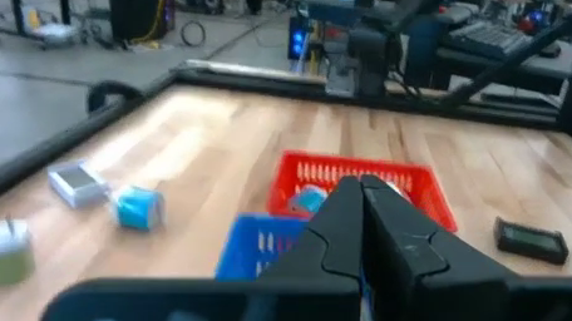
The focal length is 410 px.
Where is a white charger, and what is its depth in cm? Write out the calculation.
Location: (80, 186)
Endpoints: (62, 198), (90, 170)
Apparent span = √((90 − 62)² + (198 − 170)²) = 40 px
True span ≈ 3.7 cm
Depth = focal length × true span / apparent span = 410 × 3.7 / 40 = 37.9 cm
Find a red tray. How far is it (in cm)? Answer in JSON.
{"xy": [320, 171], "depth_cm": 41.3}
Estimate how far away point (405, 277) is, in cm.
6.4
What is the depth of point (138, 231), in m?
0.362
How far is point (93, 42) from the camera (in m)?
4.102
